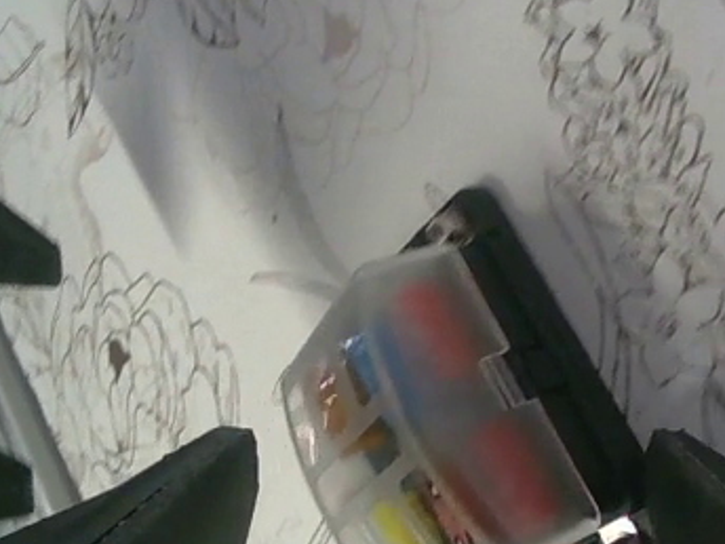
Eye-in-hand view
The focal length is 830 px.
1. Is the translucent cover seen at (x=443, y=479) within a radius of 2 centimeters around the gripper fingertips? Answer in JSON.
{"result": true}
